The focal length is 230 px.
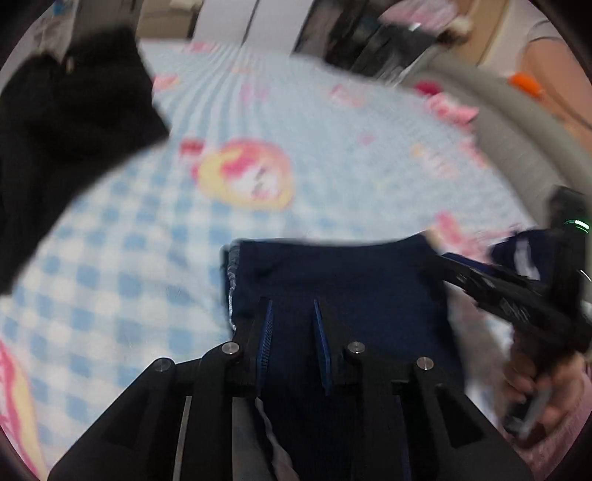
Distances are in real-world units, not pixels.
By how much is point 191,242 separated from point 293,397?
0.372ft

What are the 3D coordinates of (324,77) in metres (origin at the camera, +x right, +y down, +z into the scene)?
(0.128, -0.650, 0.704)

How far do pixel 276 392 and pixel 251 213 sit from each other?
0.128 metres

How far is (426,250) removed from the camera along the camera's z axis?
211 mm

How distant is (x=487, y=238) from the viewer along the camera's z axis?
0.328m

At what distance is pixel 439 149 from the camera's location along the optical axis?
50.0cm

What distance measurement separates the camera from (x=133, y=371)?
8.2 cm

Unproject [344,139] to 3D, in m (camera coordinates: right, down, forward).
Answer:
(0.091, -0.182, 0.356)

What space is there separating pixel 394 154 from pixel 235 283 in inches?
16.63

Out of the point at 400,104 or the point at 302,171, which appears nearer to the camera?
the point at 302,171

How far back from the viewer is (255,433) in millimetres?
85

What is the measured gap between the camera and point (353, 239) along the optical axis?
19.6cm

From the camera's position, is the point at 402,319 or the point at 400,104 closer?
the point at 402,319

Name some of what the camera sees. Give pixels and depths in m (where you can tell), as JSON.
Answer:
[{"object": "black garment", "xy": [56, 130]}, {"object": "bed", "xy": [148, 240], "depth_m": 0.129}, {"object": "navy garment", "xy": [333, 273], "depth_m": 0.162}]

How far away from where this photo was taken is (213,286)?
12.8 cm

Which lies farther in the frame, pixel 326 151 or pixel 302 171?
pixel 326 151

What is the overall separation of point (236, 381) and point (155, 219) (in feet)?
0.423

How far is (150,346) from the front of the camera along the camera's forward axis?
0.309 ft
